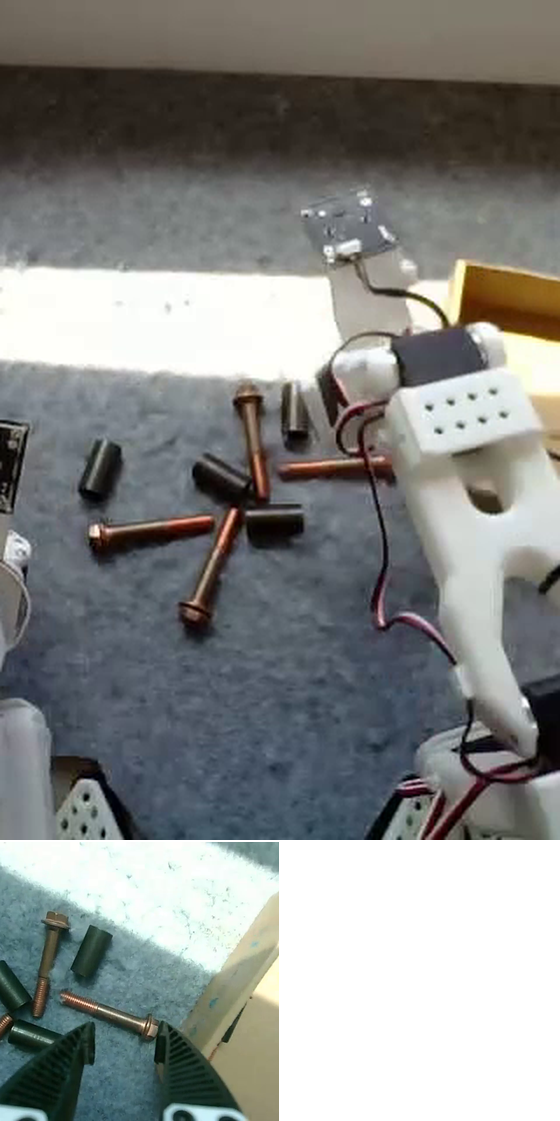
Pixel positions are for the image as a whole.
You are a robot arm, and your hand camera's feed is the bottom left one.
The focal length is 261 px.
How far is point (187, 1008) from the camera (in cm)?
19.6
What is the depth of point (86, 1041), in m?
0.11
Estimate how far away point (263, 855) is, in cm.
19.1
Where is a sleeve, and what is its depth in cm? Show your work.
Pixel: (91, 950)
Opposite edges: (81, 976), (101, 929)
Size in pixels = √((101 - 81)² + (976 - 929)²) = 51 px
Actual size ≈ 3.4 cm
Depth = focal length × actual size / size in pixels = 261 × 3.4 / 51 = 17.4 cm
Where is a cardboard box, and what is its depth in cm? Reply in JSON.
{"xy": [247, 988], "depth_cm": 14.4}
